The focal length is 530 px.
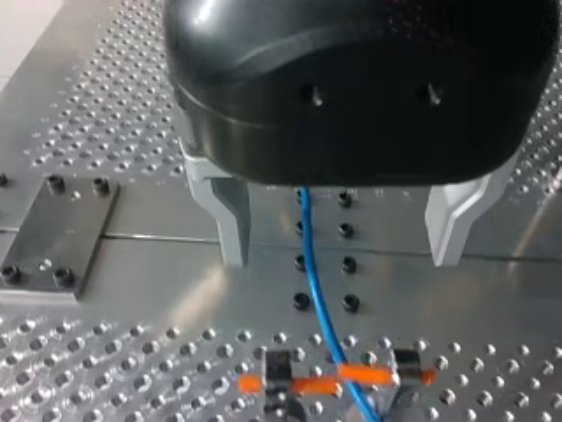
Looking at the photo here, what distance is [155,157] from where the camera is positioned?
40.9 cm

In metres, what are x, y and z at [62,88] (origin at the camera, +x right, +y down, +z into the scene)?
(-0.186, -0.104, 0.467)

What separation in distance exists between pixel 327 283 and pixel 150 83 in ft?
0.852

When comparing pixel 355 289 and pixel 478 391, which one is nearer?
pixel 478 391

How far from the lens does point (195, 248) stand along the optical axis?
34.6cm

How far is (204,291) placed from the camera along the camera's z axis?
0.323 meters

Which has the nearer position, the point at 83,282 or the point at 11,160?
the point at 83,282

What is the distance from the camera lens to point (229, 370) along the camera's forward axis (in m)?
0.286

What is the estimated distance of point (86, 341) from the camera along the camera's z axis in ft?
0.971

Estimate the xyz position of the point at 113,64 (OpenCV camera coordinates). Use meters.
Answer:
(-0.153, -0.134, 0.501)

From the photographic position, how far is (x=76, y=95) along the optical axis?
1.511 feet

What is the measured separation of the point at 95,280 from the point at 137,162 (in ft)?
0.364

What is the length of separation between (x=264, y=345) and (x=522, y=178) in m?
0.247

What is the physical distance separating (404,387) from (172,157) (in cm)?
33.2

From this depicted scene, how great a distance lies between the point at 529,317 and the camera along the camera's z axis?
31.7 cm

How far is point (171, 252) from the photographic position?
1.125ft

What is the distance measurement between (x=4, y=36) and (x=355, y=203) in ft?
5.015

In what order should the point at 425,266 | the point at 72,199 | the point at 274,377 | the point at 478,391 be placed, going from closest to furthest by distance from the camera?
the point at 274,377, the point at 478,391, the point at 425,266, the point at 72,199

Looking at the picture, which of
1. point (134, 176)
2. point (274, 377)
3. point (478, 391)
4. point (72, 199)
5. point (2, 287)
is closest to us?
point (274, 377)

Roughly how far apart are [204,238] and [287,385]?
0.833ft

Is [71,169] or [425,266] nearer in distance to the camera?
[425,266]

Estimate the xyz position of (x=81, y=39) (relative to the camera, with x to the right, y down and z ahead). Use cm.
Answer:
(-19.1, -16.4, 52.8)

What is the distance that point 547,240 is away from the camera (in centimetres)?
36.3
